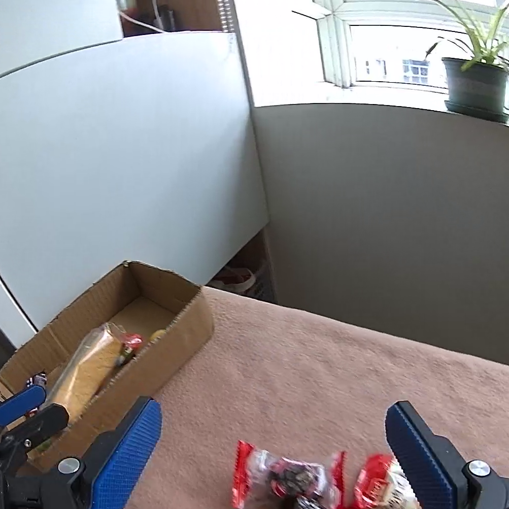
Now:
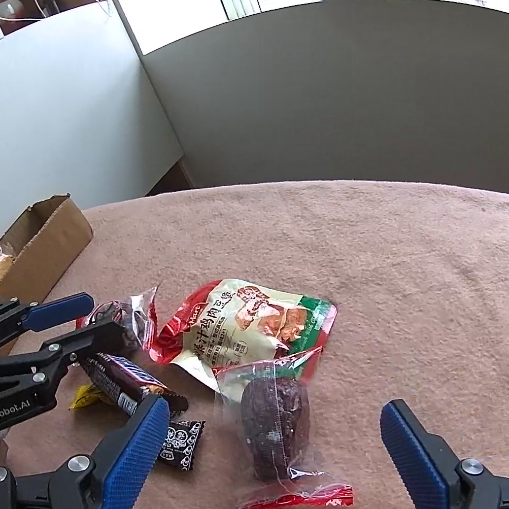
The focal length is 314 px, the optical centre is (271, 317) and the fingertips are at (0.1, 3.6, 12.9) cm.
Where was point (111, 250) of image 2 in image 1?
[249, 370]
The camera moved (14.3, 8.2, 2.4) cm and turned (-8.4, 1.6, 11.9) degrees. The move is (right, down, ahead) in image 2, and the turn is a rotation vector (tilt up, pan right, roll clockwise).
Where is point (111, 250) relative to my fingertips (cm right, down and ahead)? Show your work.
Same point in image 1: (249, 370)
Lens distortion: too large to triangulate
Estimated depth ~ 29.4 cm
Right of the camera ~ -16.8 cm
Down from the camera ~ -7.0 cm
From the fingertips = (right, down, depth) - fingertips = (-16.8, -7.0, 29.4) - (0.1, 3.6, 12.9) = (-16.9, -10.6, 16.5) cm
Between the fingers? no
